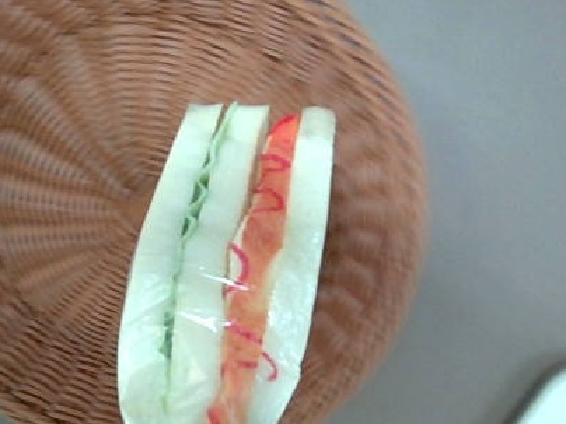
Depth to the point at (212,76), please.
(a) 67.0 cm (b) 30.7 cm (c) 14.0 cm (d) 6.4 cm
b
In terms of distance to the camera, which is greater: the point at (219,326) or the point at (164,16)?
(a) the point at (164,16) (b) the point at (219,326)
a
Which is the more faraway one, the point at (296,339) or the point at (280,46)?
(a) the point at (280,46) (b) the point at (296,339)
a
